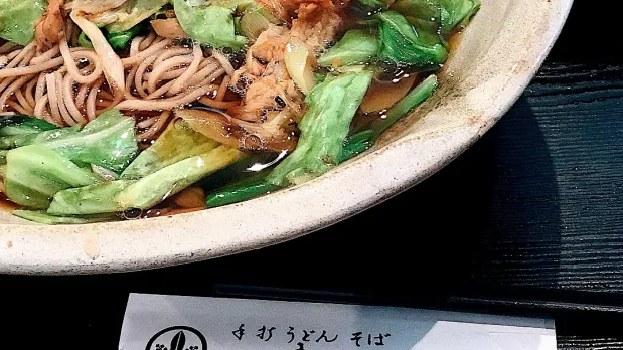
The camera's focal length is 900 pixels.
Depth of the green vegetable piece at 142,186 from the viewer? Report lengths in inches. Roughly is fine. Leave out the unit.
10
So how long's the green vegetable piece at 142,186? Report lengths in inches. Roughly is fine. Leave out the unit.
2
